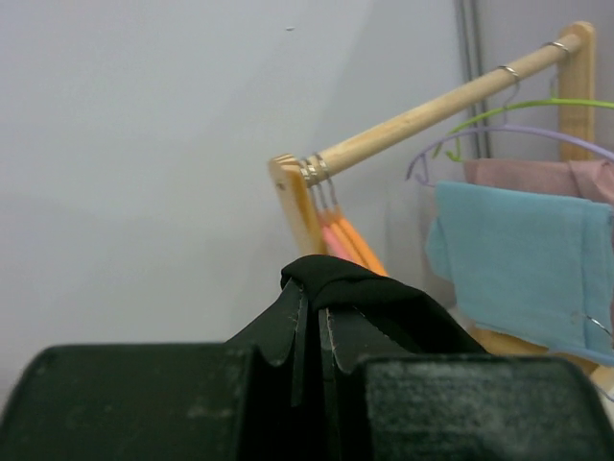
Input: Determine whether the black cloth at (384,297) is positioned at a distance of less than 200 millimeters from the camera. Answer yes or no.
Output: yes
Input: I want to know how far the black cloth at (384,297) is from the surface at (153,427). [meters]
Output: 0.100 meters
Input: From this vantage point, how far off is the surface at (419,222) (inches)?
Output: 34.2 inches
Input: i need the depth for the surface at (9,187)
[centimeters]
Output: 50.6 centimeters
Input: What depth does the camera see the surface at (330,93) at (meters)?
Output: 0.685 meters
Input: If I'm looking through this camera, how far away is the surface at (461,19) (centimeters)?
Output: 75.7 centimeters
